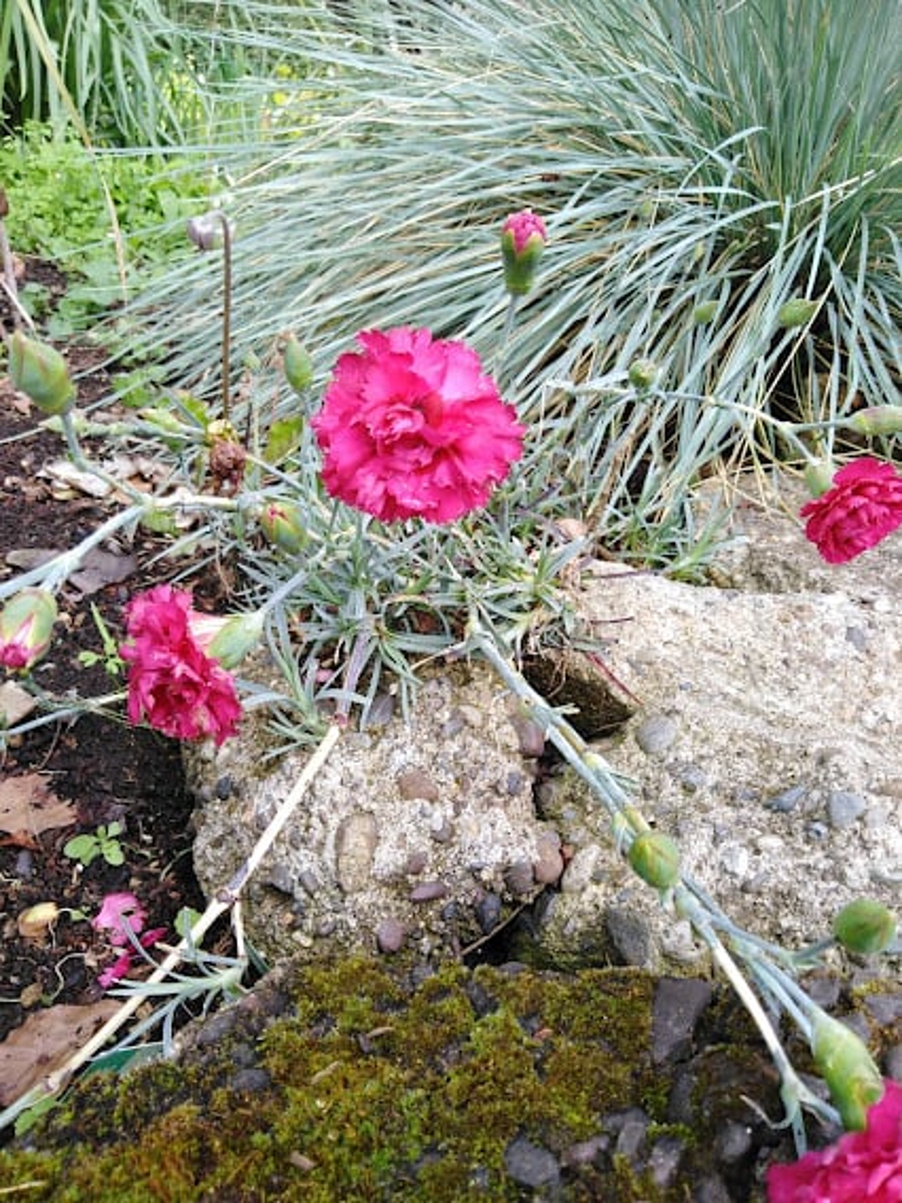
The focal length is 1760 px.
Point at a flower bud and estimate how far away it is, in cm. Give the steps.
Pixel: (845, 1068)
Edges: (818, 1009), (867, 1121)
Span in the image = √((867 - 818)² + (1121 - 1009)²) = 122 px
Actual span ≈ 2.8 cm
Depth = focal length · actual span / span in the image = 1760 · 2.8 / 122 = 40.4 cm
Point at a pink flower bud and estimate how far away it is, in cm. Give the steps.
Pixel: (521, 250)
Edges: (517, 295), (526, 210)
Span in the image = √((526 - 517)² + (295 - 210)²) = 85 px
Actual span ≈ 2.5 cm
Depth = focal length · actual span / span in the image = 1760 · 2.5 / 85 = 51.8 cm
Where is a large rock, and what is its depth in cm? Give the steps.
Pixel: (386, 829)
Edges: (200, 875), (530, 791)
Span in the image = √((530 - 200)² + (875 - 791)²) = 341 px
Actual span ≈ 10.9 cm
Depth = focal length · actual span / span in the image = 1760 · 10.9 / 341 = 56.3 cm
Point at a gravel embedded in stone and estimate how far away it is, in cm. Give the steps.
Pixel: (354, 850)
Edges: (348, 892), (361, 812)
Span in the image = √((361 - 348)² + (892 - 812)²) = 81 px
Actual span ≈ 2.6 cm
Depth = focal length · actual span / span in the image = 1760 · 2.6 / 81 = 56.5 cm
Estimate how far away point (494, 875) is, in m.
0.56
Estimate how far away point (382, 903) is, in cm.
55.1
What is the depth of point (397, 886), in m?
0.55
